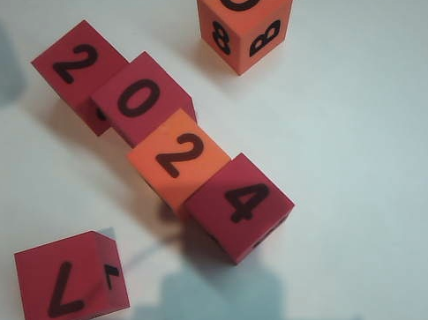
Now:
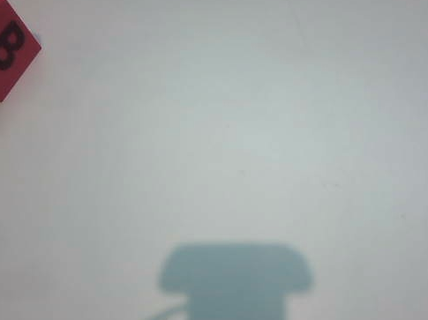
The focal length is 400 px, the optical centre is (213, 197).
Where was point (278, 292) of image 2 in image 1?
out of view
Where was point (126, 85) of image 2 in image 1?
[360, 294]
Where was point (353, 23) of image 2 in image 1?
out of view
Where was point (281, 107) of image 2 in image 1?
out of view
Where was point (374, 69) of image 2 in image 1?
out of view
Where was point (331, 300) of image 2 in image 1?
out of view
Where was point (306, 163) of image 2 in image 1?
out of view
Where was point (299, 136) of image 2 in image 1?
out of view
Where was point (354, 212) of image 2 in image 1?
out of view
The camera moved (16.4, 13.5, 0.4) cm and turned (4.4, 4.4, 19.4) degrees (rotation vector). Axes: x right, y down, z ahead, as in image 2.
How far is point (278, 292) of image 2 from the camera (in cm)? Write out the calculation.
Same point in image 1: out of view, so can't triangulate
Depth: about 23.5 cm
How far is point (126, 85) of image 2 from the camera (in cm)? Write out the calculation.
Same point in image 1: (360, 294)
Lens distortion: small
With the camera's turn undone = (360, 294) rotated by (-4.4, -4.4, -19.4) degrees = (357, 274)
Parallax in x = 357 - 126 = 231 px
Pixels from centre = 357 - 213 = 144 px
Depth = (focal length * move right - pixels from centre * move ahead) / parallax = (400 * 16.4 - 144 * 0.4) / 231 = (6560 - 57.6) / 231 = 6502.4 / 231 = 28.1 cm
